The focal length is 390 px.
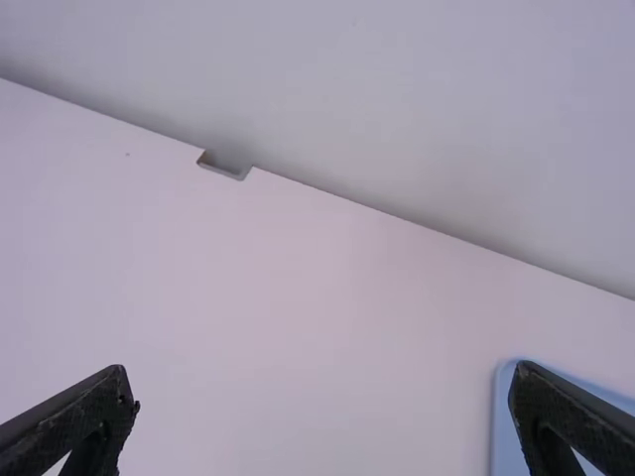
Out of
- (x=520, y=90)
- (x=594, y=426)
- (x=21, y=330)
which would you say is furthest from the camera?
(x=520, y=90)

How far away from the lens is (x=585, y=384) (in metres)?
0.394

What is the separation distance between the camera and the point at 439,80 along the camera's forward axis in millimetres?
378

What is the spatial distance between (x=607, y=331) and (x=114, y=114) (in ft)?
2.268

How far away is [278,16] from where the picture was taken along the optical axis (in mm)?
379

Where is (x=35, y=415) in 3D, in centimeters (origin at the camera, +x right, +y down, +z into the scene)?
(-5.0, 3.1, 6.8)

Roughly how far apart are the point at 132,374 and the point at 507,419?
1.112 feet

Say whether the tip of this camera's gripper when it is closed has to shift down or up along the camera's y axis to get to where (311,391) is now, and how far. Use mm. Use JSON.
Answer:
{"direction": "down", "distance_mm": 98}

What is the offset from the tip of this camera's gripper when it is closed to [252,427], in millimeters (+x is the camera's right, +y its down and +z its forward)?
(-55, 119, 225)

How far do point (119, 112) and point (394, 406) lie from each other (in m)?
0.513

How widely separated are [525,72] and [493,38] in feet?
0.145

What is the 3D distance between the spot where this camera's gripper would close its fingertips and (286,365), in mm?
275

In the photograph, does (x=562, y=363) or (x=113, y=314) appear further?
(x=562, y=363)

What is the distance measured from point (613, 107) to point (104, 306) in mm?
500

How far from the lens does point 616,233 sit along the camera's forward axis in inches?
17.34

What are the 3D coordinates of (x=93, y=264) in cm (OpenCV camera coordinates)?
(-22.2, 2.1, 38.2)

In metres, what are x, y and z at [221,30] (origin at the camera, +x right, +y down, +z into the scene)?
(-0.102, -0.224, 0.407)

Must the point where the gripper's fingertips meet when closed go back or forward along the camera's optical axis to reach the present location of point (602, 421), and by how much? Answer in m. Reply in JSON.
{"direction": "back", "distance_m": 0.030}

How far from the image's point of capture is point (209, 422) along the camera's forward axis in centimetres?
31.6

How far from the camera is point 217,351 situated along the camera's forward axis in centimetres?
35.2

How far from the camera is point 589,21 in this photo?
0.309 metres

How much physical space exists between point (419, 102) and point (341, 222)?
0.160 m

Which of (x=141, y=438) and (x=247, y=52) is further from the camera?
(x=247, y=52)

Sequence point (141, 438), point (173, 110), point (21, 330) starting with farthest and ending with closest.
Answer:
point (173, 110)
point (21, 330)
point (141, 438)

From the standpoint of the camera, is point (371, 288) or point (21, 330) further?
point (371, 288)

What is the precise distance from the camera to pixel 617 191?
0.405 meters

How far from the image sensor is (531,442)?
0.278 ft
